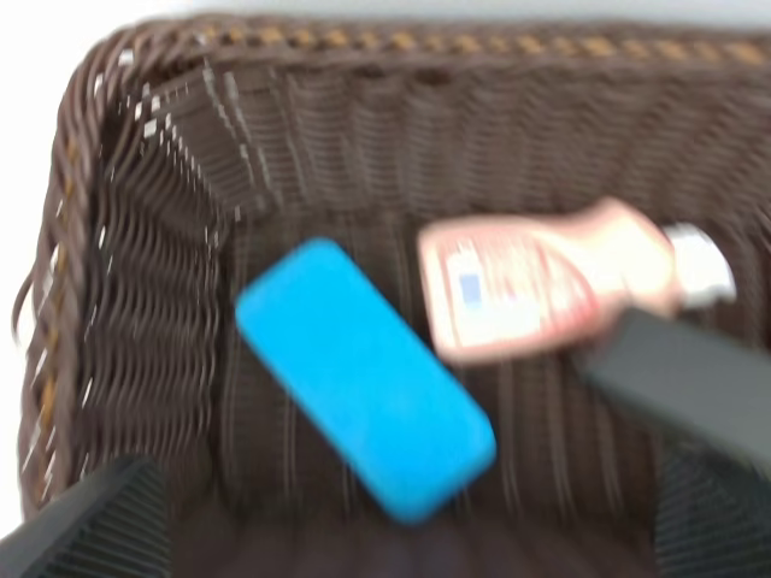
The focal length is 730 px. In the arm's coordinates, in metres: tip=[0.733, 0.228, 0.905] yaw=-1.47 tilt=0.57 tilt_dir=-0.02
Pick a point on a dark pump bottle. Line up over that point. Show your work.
Dark pump bottle: at (687, 375)
Spot straight below the gripper: (370, 441)
Error right in the image ≈ 0.097 m
Error up in the image ≈ 0.021 m
Image right, in the arm's axes = (cos(yaw), sin(yaw)) = (cos(-1.47), sin(-1.47)) = (0.101, -0.995)
Image up, in the arm's axes = (-sin(yaw), cos(yaw)) = (0.995, 0.101)
Move = error right × image right + error up × image up = 0.097 × (0.101, -0.995) + 0.021 × (0.995, 0.101) = (0.031, -0.094) m
Target = tip + move = (0.733, 0.228) + (0.031, -0.094) = (0.764, 0.134) m
Distance to move = √(0.031² + (-0.094)²) = 0.099 m
Lined up before the move (within 0.02 m)? 0.099 ≥ 0.02, so no
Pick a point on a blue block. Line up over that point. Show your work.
Blue block: at (363, 379)
Spot straight below the gripper: (370, 441)
Error right in the image ≈ -0.003 m
Error up in the image ≈ 0.022 m
Image right, in the arm's axes = (cos(yaw), sin(yaw)) = (cos(-1.47), sin(-1.47)) = (0.101, -0.995)
Image up, in the arm's axes = (-sin(yaw), cos(yaw)) = (0.995, 0.101)
Move = error right × image right + error up × image up = -0.003 × (0.101, -0.995) + 0.022 × (0.995, 0.101) = (0.022, 0.005) m
Target = tip + move = (0.733, 0.228) + (0.022, 0.005) = (0.755, 0.233) m
Distance to move = √(0.022² + 0.005²) = 0.023 m
Lined up before the move (within 0.02 m)? 0.023 ≥ 0.02, so no
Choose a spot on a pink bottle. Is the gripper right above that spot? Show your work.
Pink bottle: at (542, 283)
Spot straight below the gripper: (370, 441)
Error right in the image ≈ 0.064 m
Error up in the image ≈ 0.058 m
Image right, in the arm's axes = (cos(yaw), sin(yaw)) = (cos(-1.47), sin(-1.47)) = (0.101, -0.995)
Image up, in the arm's axes = (-sin(yaw), cos(yaw)) = (0.995, 0.101)
Move = error right × image right + error up × image up = 0.064 × (0.101, -0.995) + 0.058 × (0.995, 0.101) = (0.064, -0.058) m
Target = tip + move = (0.733, 0.228) + (0.064, -0.058) = (0.797, 0.170) m
Distance to move = √(0.064² + (-0.058)²) = 0.086 m
Lined up (within 0.02 m)? 0.086 ≥ 0.02, so no
